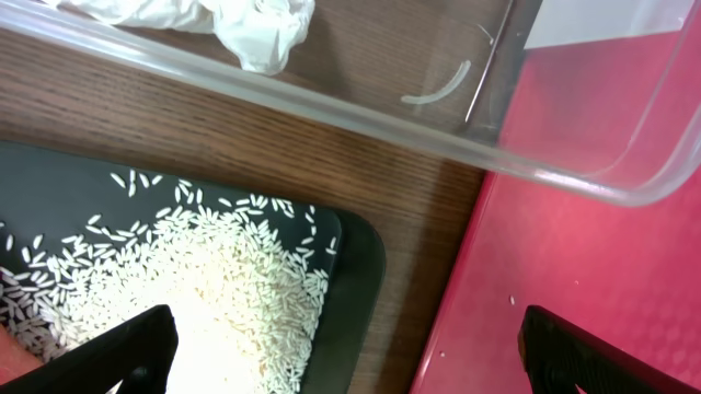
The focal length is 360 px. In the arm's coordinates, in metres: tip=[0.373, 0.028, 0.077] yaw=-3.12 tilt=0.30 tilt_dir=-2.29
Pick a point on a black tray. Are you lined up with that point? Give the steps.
Black tray: pixel (59, 189)
Going straight down, the gripper lands at: (314, 225)
Gap right in the picture ≈ -0.107 m
Gap up in the picture ≈ 0.023 m
Picture right, in the arm's axes = (cos(yaw), sin(yaw)) = (cos(-3.12), sin(-3.12)) = (-1.000, -0.022)
Picture up, in the arm's axes = (-sin(yaw), cos(yaw)) = (0.022, -1.000)
Move = gap right · picture right + gap up · picture up = -0.107 · (-1.000, -0.022) + 0.023 · (0.022, -1.000) = (0.108, -0.021) m
New position = tip + move = (0.373, 0.028) + (0.108, -0.021) = (0.481, 0.007) m
Distance to move = √(0.108² + (-0.021)²) = 0.110 m
Lined up (within 0.02 m)? 0.110 ≥ 0.02, so no
